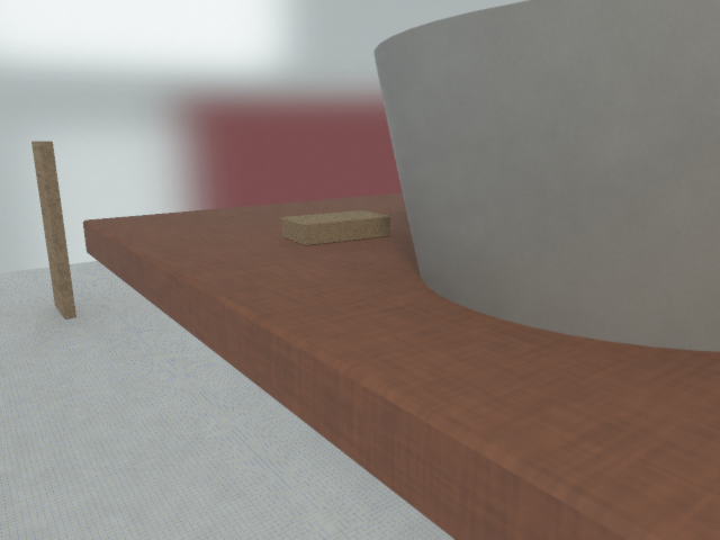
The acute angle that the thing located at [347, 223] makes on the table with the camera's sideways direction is 31°.
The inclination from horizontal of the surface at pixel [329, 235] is 90°.
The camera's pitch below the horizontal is 13°.
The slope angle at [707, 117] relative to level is 78°.
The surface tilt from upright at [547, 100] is 12°.
